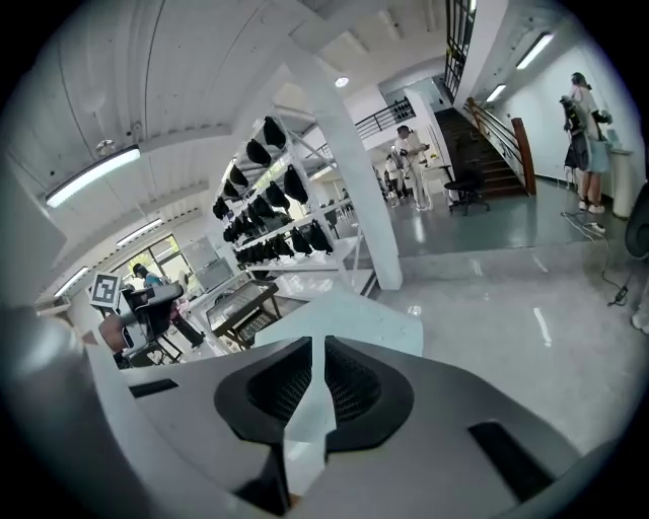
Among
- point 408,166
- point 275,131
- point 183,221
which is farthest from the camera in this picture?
point 183,221

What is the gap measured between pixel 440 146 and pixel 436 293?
2522mm

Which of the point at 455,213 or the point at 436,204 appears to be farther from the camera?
the point at 436,204

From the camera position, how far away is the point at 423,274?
141.3 centimetres

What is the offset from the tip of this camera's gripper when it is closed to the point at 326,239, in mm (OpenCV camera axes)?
(35, -205, 973)

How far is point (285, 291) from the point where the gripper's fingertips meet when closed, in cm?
233.6

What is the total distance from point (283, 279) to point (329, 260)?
1.699 m

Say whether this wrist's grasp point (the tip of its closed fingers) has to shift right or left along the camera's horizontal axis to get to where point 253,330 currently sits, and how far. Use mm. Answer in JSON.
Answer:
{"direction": "left", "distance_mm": 595}

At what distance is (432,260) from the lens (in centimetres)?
128.9

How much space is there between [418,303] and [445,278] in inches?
16.54

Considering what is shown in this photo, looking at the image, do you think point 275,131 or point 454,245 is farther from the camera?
point 454,245

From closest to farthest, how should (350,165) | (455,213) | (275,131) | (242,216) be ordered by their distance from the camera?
1. (275,131)
2. (350,165)
3. (242,216)
4. (455,213)

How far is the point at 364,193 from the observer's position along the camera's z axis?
1.256m

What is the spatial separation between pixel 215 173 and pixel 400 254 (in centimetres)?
376.4

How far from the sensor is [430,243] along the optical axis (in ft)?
4.801

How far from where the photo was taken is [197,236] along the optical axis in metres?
3.993

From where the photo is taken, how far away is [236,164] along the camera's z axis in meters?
1.305

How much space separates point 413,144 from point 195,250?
6009mm

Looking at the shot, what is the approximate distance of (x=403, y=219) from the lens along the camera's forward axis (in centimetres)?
256.3

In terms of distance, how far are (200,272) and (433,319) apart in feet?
7.642

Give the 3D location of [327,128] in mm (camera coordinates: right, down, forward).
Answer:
(44, -1165, 1100)

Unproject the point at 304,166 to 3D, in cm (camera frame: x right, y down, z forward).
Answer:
(-15.1, -82.6, 121.8)

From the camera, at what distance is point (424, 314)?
1110 millimetres

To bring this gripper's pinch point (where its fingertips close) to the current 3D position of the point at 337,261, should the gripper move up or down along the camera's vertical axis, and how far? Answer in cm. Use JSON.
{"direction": "up", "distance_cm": 5.4}

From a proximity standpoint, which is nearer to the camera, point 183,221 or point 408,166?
point 408,166

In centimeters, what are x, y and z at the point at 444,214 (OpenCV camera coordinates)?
(191.5, -73.3, 198.1)

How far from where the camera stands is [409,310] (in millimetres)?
1216
